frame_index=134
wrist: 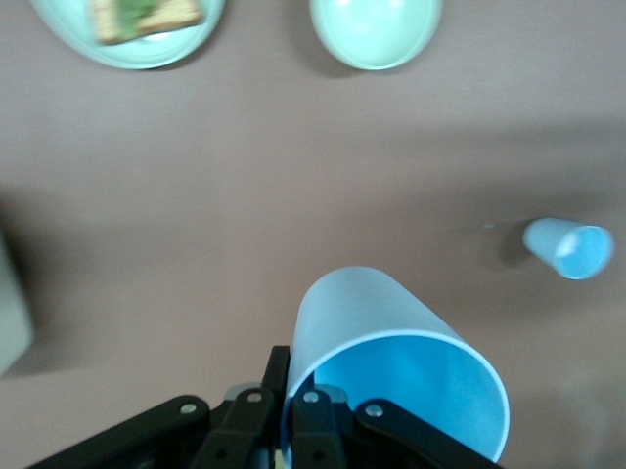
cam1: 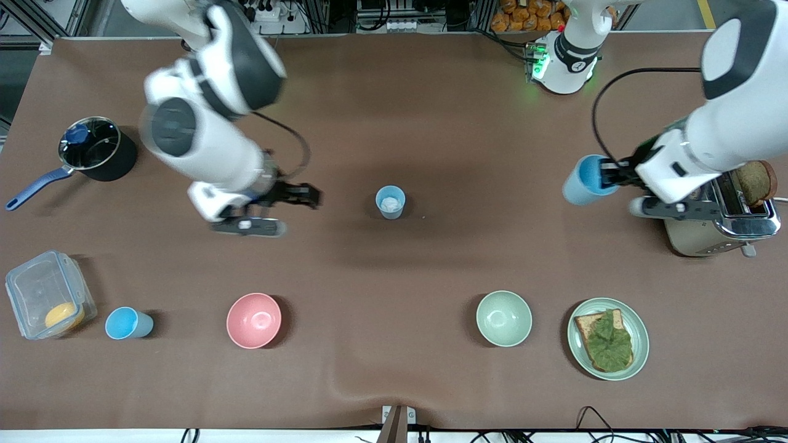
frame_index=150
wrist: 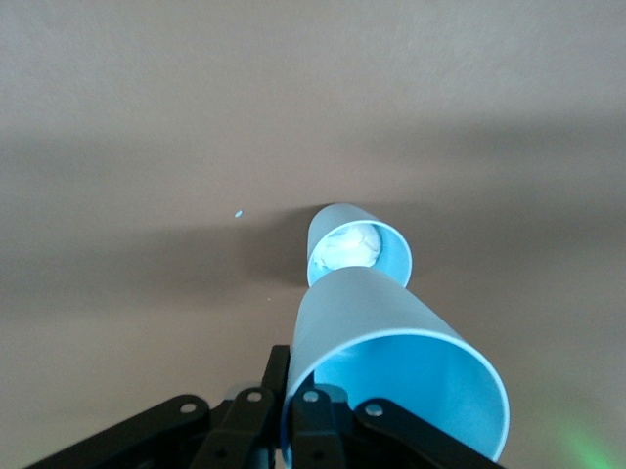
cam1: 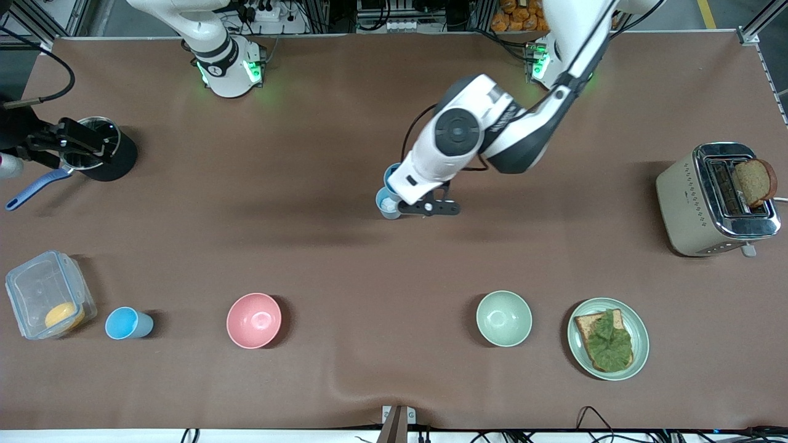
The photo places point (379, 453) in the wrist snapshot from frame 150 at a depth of 0.106m.
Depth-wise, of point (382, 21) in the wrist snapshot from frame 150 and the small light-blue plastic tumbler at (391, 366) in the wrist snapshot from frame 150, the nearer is the small light-blue plastic tumbler at (391, 366) in the wrist snapshot from frame 150.
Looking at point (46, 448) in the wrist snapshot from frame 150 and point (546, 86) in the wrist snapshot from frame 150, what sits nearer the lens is point (546, 86) in the wrist snapshot from frame 150.
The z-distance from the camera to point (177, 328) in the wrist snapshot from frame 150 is 0.364m.
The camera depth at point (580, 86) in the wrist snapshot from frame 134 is 0.513m.
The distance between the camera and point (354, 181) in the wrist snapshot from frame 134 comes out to 0.517m.
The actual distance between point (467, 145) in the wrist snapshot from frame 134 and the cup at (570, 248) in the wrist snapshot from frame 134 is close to 0.214m.
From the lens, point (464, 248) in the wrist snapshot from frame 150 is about 0.372m away.
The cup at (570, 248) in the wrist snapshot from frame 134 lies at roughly 0.540m from the camera.
